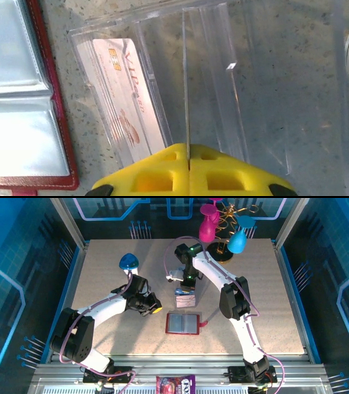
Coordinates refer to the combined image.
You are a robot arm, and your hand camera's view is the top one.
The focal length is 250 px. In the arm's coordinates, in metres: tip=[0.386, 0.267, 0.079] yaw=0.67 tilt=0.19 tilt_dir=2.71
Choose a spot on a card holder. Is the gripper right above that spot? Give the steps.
Card holder: at (18, 81)
Spot straight below the gripper: (198, 91)
Error right in the picture ≈ -0.112 m
Error up in the picture ≈ 0.006 m
Picture right, in the arm's axes = (cos(yaw), sin(yaw)) = (cos(0.67), sin(0.67)) = (0.784, 0.621)
Picture up, in the arm's axes = (-sin(yaw), cos(yaw)) = (-0.621, 0.784)
Move = error right × picture right + error up × picture up = -0.112 × (0.784, 0.621) + 0.006 × (-0.621, 0.784) = (-0.092, -0.065) m
Target = tip + move = (0.386, 0.267) + (-0.092, -0.065) = (0.294, 0.202) m
Length of the move = √((-0.092)² + (-0.065)²) = 0.113 m
Lined up (within 0.02 m)? 0.113 ≥ 0.02, so no
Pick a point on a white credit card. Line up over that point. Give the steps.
White credit card: at (124, 93)
Spot straight below the gripper: (198, 91)
Error right in the picture ≈ -0.044 m
Error up in the picture ≈ -0.001 m
Picture right, in the arm's axes = (cos(yaw), sin(yaw)) = (cos(0.67), sin(0.67)) = (0.784, 0.621)
Picture up, in the arm's axes = (-sin(yaw), cos(yaw)) = (-0.621, 0.784)
Move = error right × picture right + error up × picture up = -0.044 × (0.784, 0.621) + (-0.001) × (-0.621, 0.784) = (-0.034, -0.028) m
Target = tip + move = (0.386, 0.267) + (-0.034, -0.028) = (0.352, 0.239) m
Length of the move = √((-0.034)² + (-0.028)²) = 0.044 m
Lined up to begin with (within 0.02 m)? 0.044 ≥ 0.02, so no
